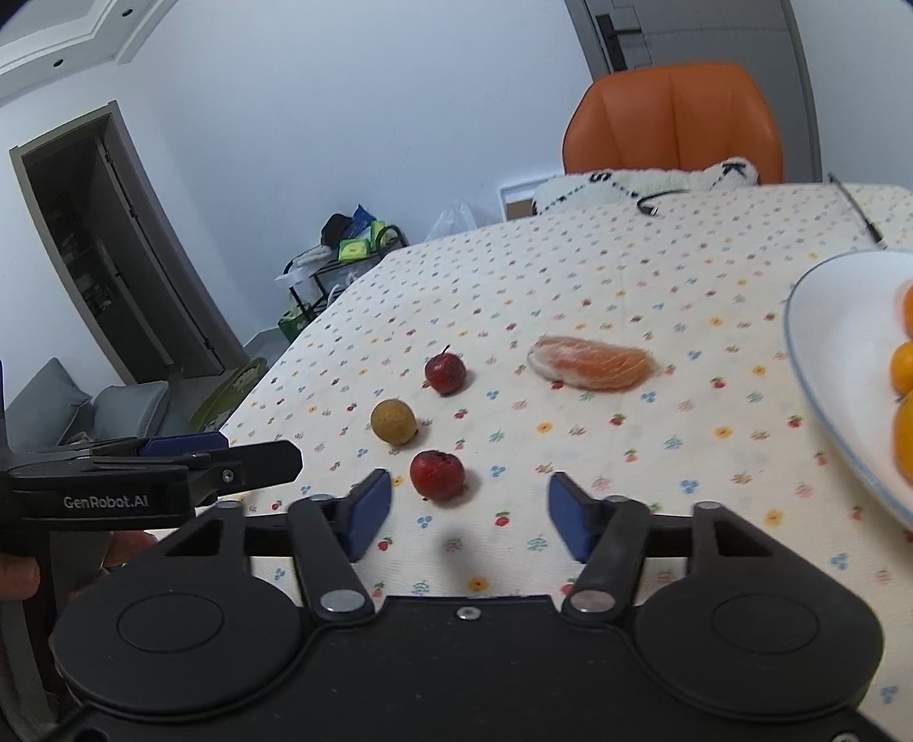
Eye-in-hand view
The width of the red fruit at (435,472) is 1.0in.
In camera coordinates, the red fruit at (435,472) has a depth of 7.3in.
